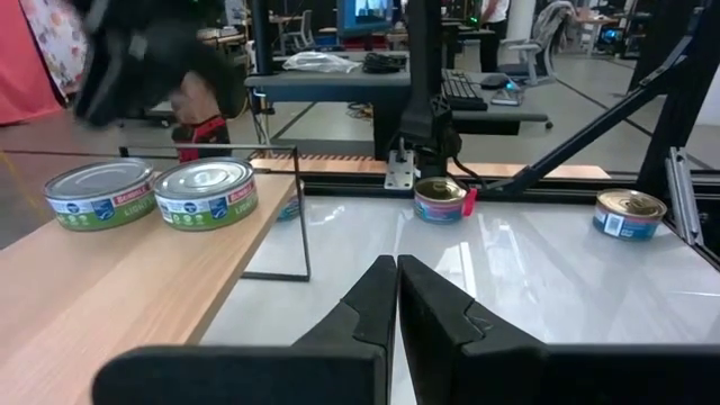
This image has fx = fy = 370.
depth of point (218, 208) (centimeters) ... 29.5
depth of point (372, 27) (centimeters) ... 108.0
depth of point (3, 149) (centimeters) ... 354.1
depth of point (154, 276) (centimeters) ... 25.6
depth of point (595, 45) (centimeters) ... 481.5
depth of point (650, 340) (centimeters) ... 37.4
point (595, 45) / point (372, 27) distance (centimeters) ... 510.1
